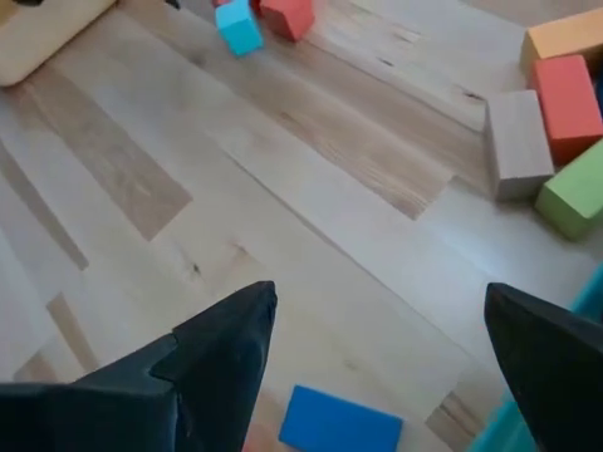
Which way must the orange-yellow block at column 583, row 33 move to reach the light blue block at column 238, row 25, left or right?
left
Determine whether the gripper fingers lie to the left or right of the red-orange block at column 560, row 82 in image coordinates.
left
In which vertical direction within the image would the gripper move away from the red-orange block at column 560, row 82?
down
